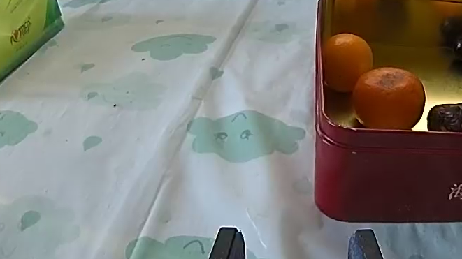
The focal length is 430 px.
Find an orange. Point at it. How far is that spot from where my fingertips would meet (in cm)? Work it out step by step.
Where the fingertips would meet: at (293, 241), depth ~ 13.1 cm
Orange: at (387, 95), depth ~ 22.6 cm
Forward = object depth - fingertip depth = 22.6 - 13.1 = 9.5 cm
Right of the fingertips ~ 5.0 cm
Down from the fingertips ~ -5.3 cm
Distance = sqrt(forward**2 + right**2 + down**2) = sqrt(9.5**2 + 5.0**2 + (-5.3)**2) = 12.0 cm
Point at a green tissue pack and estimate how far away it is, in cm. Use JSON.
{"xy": [6, 13], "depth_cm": 29.7}
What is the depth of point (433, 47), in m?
0.328
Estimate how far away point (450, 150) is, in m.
0.167
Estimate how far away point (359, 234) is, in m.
0.117
